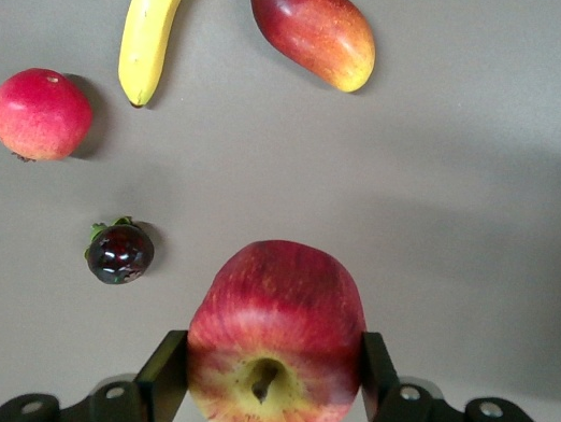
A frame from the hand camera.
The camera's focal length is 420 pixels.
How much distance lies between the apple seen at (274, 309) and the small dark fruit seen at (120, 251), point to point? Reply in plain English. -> approx 30.9 cm
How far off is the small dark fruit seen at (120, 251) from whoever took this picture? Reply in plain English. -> 40.2 cm.
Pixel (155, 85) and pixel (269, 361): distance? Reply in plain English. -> Close to 31.1 cm.
